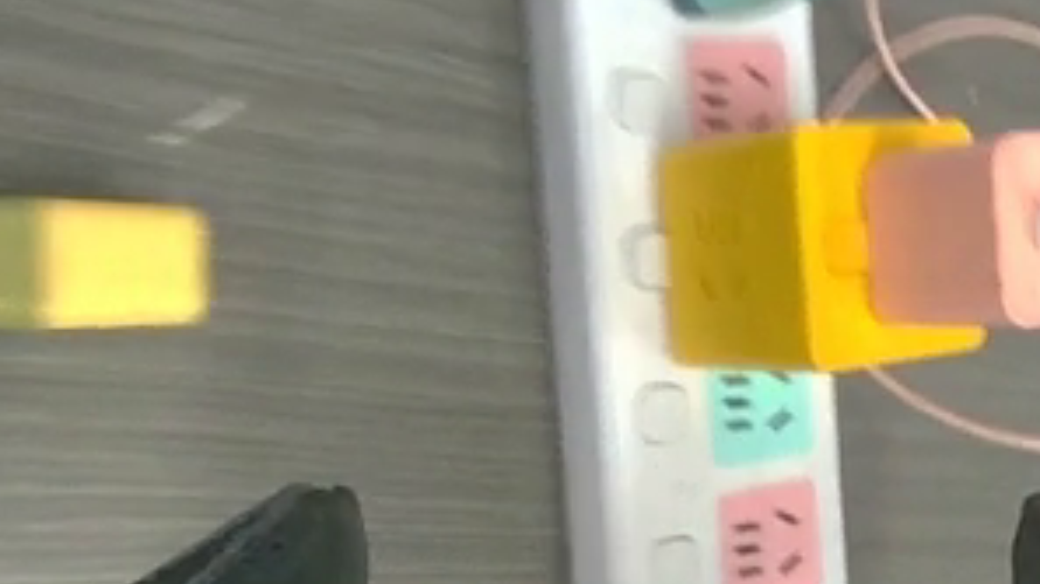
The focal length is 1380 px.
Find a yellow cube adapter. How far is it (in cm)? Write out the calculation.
Pixel: (765, 218)
Opposite edges: (810, 124), (827, 368)
Apparent size = sqrt((827 - 810)^2 + (368 - 124)^2) = 245 px
True size ≈ 5.7 cm
Distance from the camera = focal length * true size / apparent size = 1380 * 5.7 / 245 = 32.1 cm
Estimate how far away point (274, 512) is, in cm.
13.5
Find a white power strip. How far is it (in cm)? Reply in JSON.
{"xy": [702, 477], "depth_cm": 37.7}
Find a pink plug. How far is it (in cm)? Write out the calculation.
Pixel: (961, 253)
Opposite edges: (973, 141), (973, 323)
Apparent size = 323 - 141 = 182 px
True size ≈ 4.0 cm
Distance from the camera = focal length * true size / apparent size = 1380 * 4.0 / 182 = 30.3 cm
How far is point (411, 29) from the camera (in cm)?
35.9
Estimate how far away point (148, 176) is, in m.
0.325
